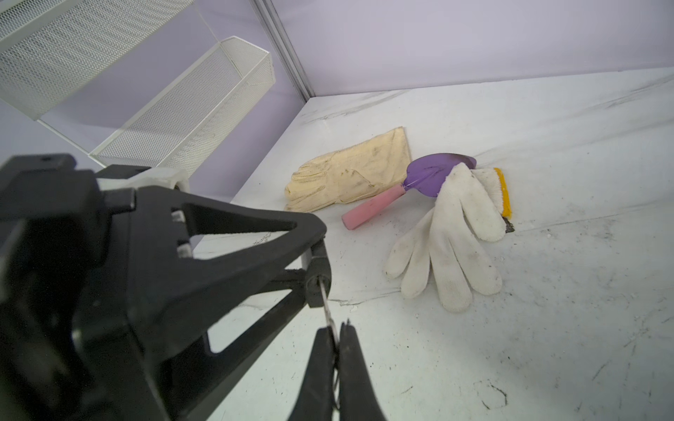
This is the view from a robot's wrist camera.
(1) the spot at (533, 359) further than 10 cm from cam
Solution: yes
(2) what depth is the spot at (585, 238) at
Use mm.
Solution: 244 mm
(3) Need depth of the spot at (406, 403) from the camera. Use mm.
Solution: 229 mm
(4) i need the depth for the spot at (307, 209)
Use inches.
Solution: 16.9 in
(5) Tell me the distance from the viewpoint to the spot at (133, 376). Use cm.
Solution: 5.9 cm
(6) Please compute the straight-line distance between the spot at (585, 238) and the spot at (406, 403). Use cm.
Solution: 24.1 cm
